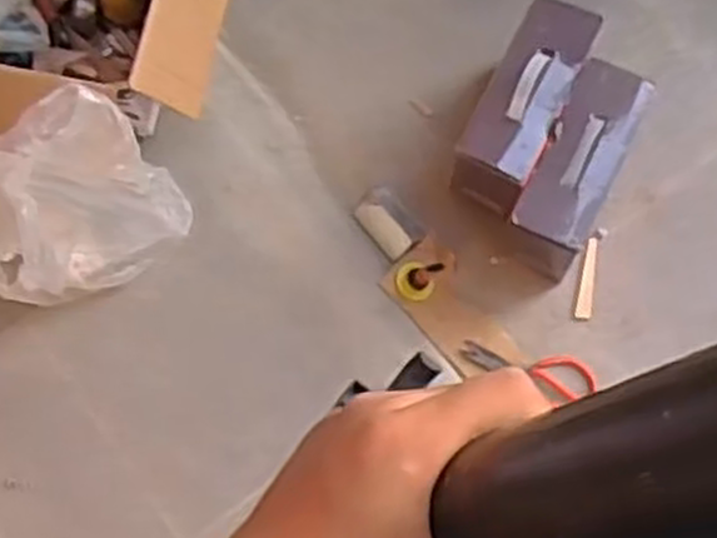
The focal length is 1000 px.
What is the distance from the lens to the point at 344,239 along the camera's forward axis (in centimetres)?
145.3

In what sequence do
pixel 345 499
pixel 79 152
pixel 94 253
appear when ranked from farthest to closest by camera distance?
pixel 94 253 > pixel 79 152 > pixel 345 499

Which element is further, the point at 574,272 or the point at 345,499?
the point at 574,272

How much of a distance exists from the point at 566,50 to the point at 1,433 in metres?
0.944

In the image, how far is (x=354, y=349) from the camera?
136.1cm

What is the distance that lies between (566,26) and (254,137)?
18.56 inches

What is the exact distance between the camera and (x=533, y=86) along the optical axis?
4.280 ft

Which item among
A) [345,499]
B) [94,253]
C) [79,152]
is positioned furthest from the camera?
[94,253]

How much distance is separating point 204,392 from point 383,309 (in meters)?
0.276

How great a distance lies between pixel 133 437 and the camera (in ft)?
4.597

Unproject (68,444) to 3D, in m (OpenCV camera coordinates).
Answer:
(-0.411, 0.249, 1.412)

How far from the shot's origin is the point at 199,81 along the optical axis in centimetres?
139.6

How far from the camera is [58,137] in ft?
3.758

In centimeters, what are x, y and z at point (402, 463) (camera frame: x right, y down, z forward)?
(1.3, 5.9, 30.4)

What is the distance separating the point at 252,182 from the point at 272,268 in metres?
0.144

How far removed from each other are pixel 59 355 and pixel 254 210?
13.63 inches

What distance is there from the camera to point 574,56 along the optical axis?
1322mm

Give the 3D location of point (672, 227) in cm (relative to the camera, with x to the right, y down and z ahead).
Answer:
(46.4, -6.2, 147.9)

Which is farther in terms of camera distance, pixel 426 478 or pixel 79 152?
pixel 79 152

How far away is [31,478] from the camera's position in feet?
4.632

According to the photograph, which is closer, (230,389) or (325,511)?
(325,511)

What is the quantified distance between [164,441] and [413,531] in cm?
113.6

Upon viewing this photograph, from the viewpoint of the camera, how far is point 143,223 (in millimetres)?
1368
